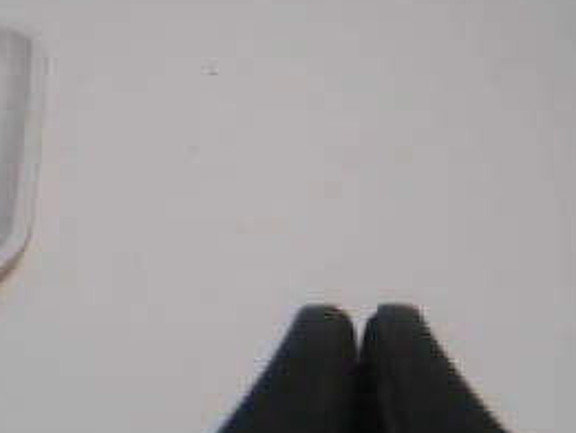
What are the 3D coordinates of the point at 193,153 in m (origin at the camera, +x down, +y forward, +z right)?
(-0.027, 0.466, -0.040)

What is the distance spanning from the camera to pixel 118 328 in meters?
0.39

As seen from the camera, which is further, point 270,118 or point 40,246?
point 270,118

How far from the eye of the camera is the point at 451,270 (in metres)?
0.41

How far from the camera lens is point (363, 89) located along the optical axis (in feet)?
1.66

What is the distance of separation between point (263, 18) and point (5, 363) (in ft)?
0.83

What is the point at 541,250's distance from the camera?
0.41 metres

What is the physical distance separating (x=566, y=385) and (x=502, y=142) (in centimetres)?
14.1

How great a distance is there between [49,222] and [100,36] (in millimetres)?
149

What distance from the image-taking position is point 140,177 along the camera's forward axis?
454mm

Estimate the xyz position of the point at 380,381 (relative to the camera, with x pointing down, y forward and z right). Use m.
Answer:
(0.015, 0.099, 0.008)

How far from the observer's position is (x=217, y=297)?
39.6cm

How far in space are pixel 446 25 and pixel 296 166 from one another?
0.483ft

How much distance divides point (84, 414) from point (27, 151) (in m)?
0.14

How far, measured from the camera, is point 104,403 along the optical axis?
0.36m

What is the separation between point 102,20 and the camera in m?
0.56

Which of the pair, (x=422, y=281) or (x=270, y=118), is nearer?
(x=422, y=281)

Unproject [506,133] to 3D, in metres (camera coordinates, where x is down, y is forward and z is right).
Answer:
(-0.036, 0.475, 0.096)

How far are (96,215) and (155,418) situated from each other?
0.11 metres

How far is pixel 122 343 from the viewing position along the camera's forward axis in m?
0.38
